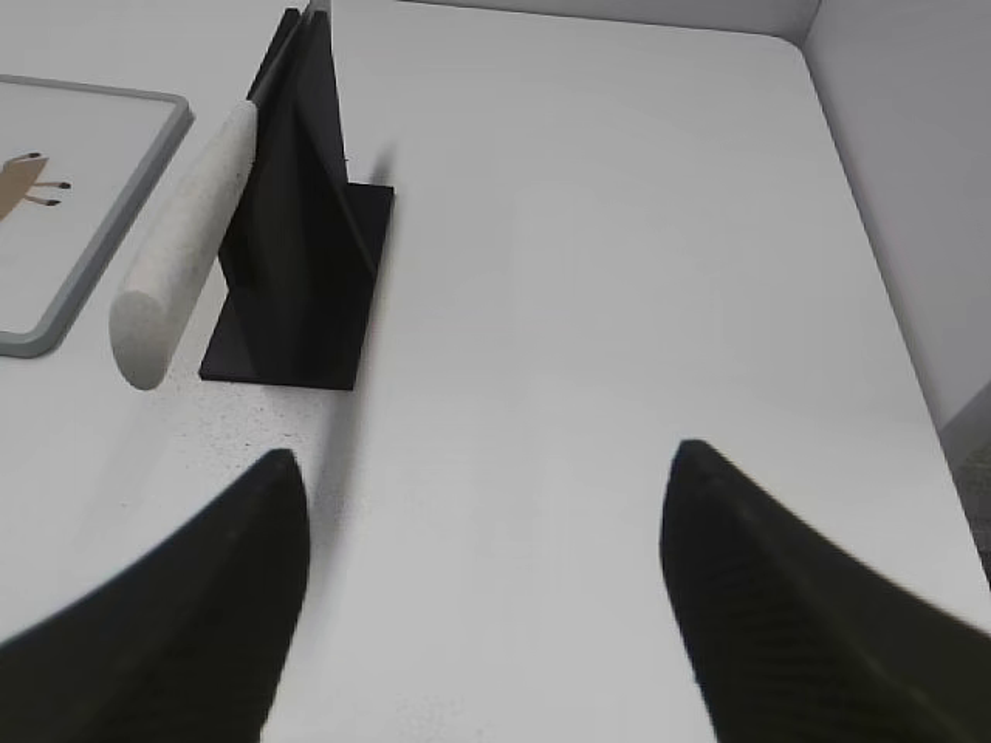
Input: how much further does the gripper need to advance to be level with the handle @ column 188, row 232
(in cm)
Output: Approximately 14.7 cm.
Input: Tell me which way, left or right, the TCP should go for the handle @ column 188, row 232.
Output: I'd say left.
